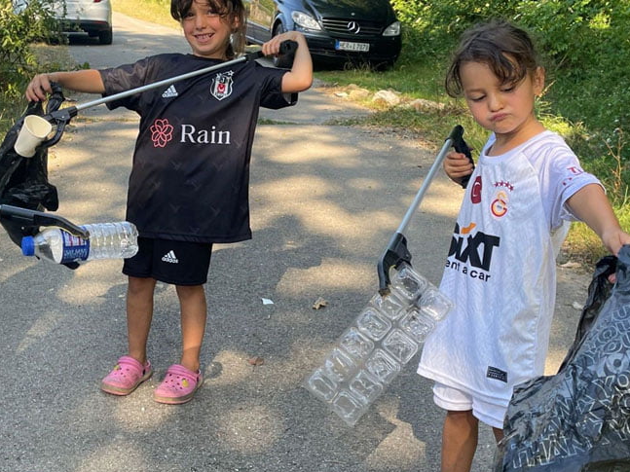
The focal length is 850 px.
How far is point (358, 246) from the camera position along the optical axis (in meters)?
5.79

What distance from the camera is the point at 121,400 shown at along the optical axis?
3624 millimetres

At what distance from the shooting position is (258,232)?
5.99 meters

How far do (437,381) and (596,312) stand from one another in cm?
57

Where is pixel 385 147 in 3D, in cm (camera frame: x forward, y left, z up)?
(870, -70, 90)

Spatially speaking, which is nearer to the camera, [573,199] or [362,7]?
[573,199]

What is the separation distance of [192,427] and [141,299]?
1.91ft

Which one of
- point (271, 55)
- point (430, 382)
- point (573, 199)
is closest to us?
point (573, 199)

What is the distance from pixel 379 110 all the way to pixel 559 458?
8.80m

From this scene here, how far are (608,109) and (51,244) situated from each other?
26.1ft

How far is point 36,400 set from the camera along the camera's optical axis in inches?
141

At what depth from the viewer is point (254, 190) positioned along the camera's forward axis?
700 cm

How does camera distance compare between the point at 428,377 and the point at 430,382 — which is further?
the point at 430,382

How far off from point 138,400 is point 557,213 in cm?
199

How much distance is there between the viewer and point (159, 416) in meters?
3.52

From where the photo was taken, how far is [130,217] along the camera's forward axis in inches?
136

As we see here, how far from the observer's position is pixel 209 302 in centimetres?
476

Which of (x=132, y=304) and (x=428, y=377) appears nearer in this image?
(x=428, y=377)

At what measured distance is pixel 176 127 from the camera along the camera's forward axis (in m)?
3.37

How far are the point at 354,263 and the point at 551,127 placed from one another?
3953 millimetres

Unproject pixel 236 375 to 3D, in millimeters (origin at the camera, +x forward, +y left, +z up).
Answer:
(3946, 368, -647)

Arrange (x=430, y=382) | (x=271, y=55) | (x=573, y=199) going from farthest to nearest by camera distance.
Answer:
(x=430, y=382) > (x=271, y=55) > (x=573, y=199)

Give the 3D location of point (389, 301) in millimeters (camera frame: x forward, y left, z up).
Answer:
(3059, -263, -232)
